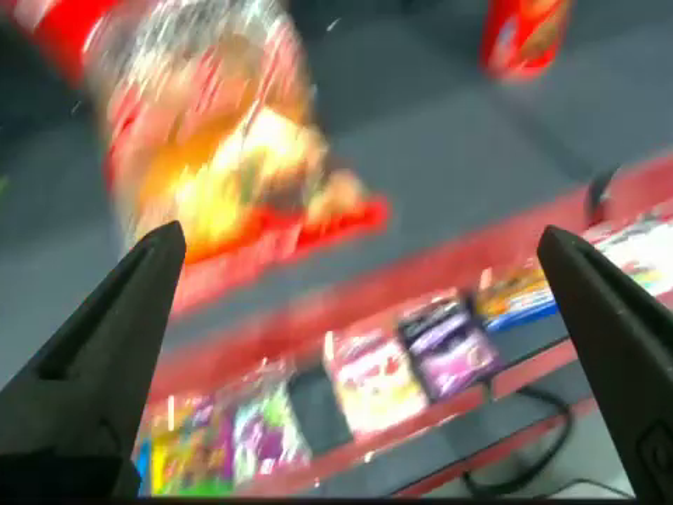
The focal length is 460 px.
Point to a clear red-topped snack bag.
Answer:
[219,140]

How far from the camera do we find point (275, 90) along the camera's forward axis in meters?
0.307

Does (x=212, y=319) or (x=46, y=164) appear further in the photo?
(x=46, y=164)

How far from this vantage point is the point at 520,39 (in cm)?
41.2

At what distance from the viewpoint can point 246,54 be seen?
1.008 ft

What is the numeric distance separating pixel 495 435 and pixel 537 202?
0.826 m

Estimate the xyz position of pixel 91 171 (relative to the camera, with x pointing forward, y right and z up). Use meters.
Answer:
(0.403, -0.215, 0.070)

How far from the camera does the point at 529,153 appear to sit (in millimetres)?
374

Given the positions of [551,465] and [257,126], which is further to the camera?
[551,465]

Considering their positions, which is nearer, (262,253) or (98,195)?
(262,253)

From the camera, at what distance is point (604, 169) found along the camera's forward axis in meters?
0.356

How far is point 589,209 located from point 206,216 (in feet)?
0.924

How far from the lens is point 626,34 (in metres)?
0.459

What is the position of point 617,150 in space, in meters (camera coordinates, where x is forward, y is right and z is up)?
(0.366, 0.219, 0.079)

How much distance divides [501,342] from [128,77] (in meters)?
0.614

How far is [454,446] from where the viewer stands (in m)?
1.000

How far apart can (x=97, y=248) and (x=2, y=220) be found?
0.330 ft

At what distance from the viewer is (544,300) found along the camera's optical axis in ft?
2.359
